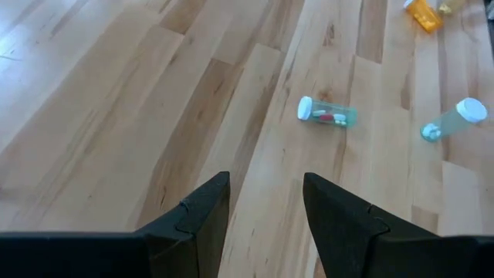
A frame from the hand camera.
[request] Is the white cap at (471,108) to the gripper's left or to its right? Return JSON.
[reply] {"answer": "right"}
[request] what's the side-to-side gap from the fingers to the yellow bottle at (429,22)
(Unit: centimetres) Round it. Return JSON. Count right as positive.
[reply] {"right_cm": 28}
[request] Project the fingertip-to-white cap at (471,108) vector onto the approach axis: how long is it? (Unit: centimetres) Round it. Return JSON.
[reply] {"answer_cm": 14}
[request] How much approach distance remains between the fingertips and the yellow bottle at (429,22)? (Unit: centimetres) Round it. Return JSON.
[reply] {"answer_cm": 34}
